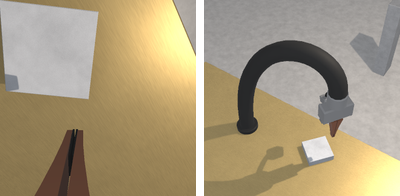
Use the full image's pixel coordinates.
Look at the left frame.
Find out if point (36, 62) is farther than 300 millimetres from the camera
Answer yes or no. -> No.
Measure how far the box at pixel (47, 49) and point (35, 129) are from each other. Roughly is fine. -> 13 centimetres.
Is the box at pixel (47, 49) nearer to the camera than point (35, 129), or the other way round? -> The box at pixel (47, 49).
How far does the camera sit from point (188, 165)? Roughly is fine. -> 32 centimetres.
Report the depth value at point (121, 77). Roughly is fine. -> 25 centimetres.
